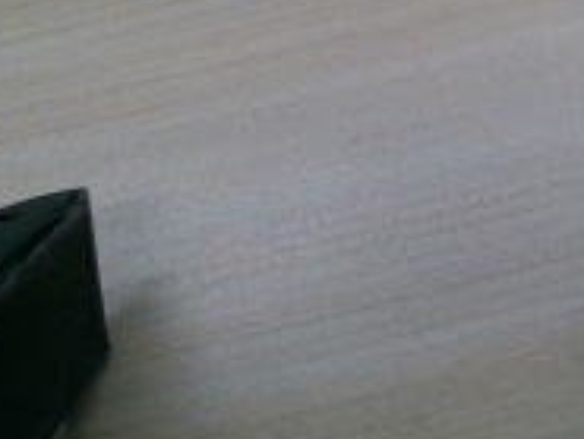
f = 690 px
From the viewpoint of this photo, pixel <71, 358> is 0.09 m away.
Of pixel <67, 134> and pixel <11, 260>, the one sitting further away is pixel <67, 134>.
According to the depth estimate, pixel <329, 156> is 0.12 m from the camera.
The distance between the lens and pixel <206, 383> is 0.11 m.
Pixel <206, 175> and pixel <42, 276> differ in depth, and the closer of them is pixel <42, 276>.
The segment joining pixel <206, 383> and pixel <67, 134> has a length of 0.05 m.
